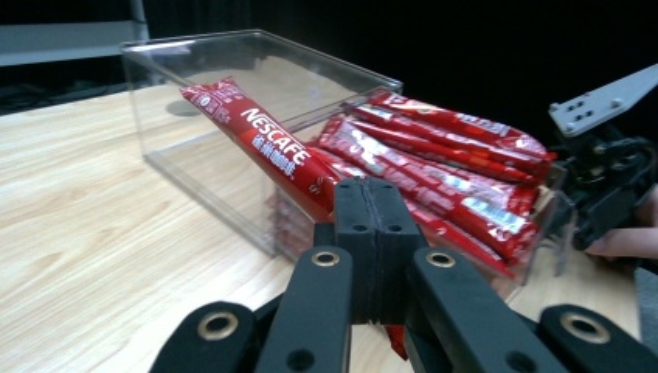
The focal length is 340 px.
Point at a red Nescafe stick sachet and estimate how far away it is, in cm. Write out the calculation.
Pixel: (488, 131)
Endpoints: (372, 96), (545, 149)
Size in the image = √((545 - 372)² + (149 - 96)²) = 181 px
True size ≈ 13.2 cm
Depth = focal length · true size / size in the image = 340 · 13.2 / 181 = 24.8 cm
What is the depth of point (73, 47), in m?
1.214
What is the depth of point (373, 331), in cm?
22.7
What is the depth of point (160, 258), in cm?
24.7
